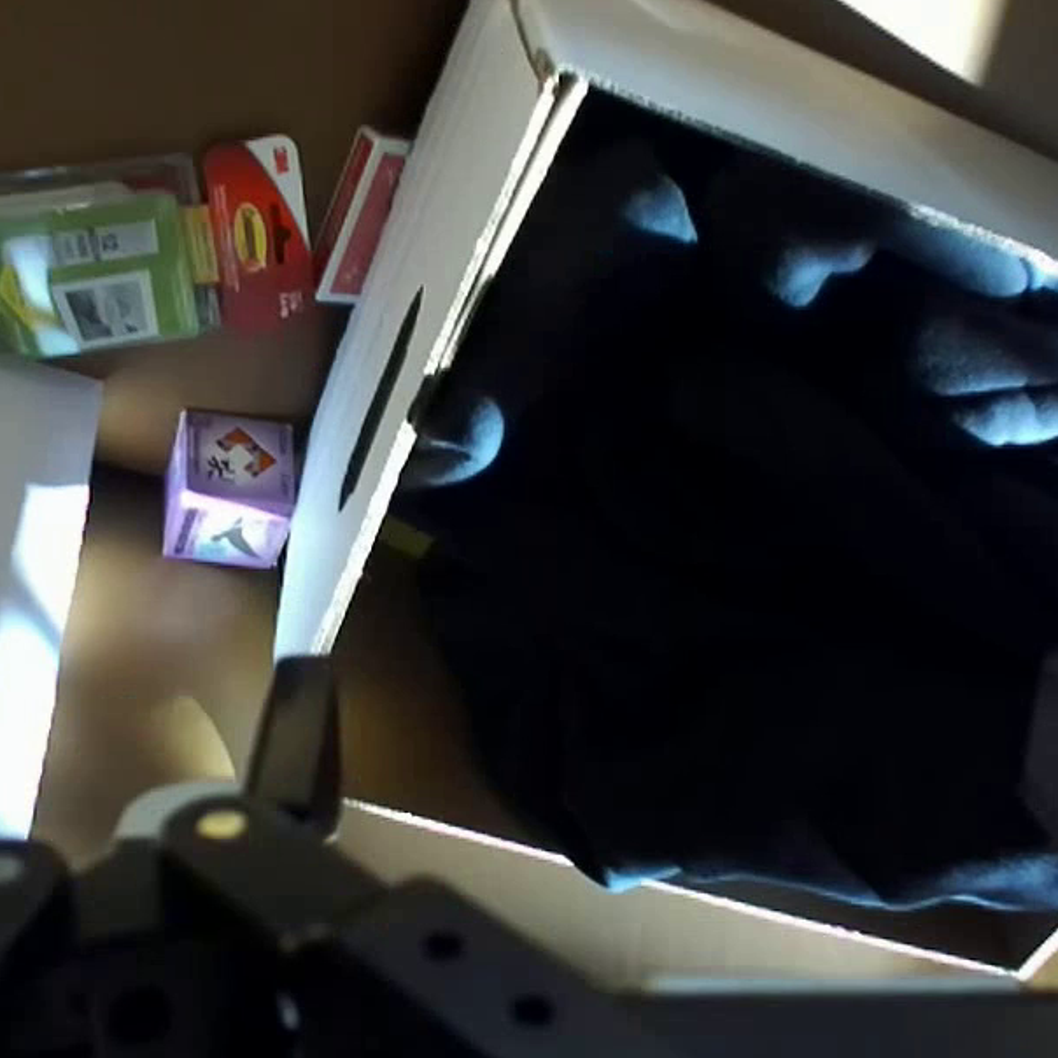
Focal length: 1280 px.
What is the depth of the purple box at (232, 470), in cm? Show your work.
Physical span ≈ 8.2 cm
Edges: (221, 564), (239, 418)
Span in the image = √((239 - 221)² + (564 - 418)²) = 147 px
Depth = focal length · physical span / span in the image = 1280 · 8.2 / 147 = 71.4 cm
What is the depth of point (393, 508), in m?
0.54
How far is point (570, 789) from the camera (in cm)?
52.6
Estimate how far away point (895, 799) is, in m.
0.46
